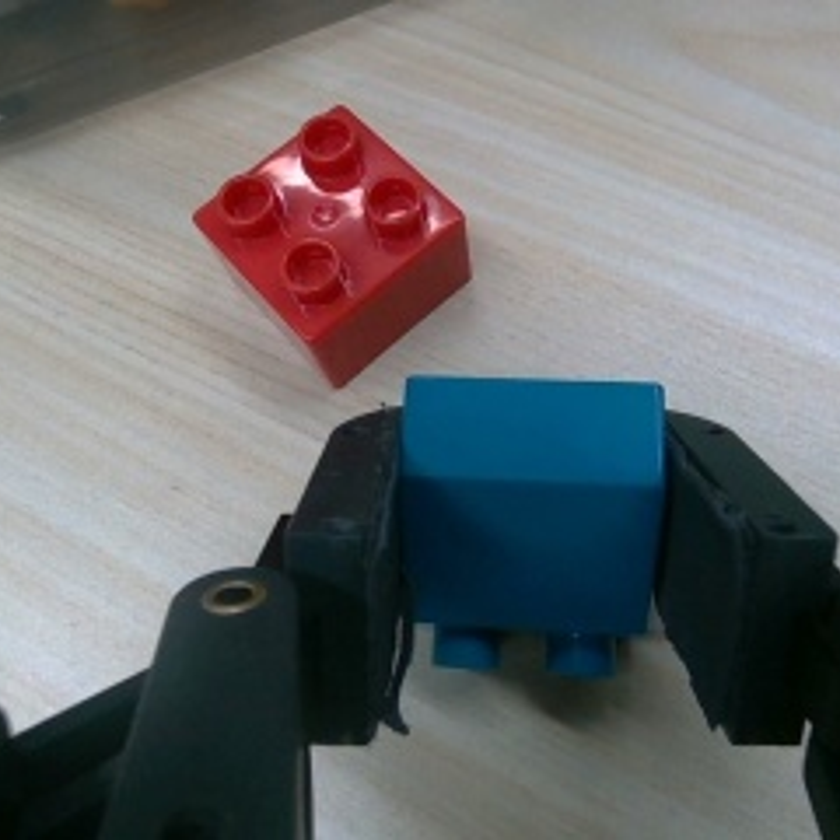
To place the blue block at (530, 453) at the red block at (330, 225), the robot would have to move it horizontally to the left in the image.
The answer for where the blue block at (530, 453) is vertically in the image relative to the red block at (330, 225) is down.
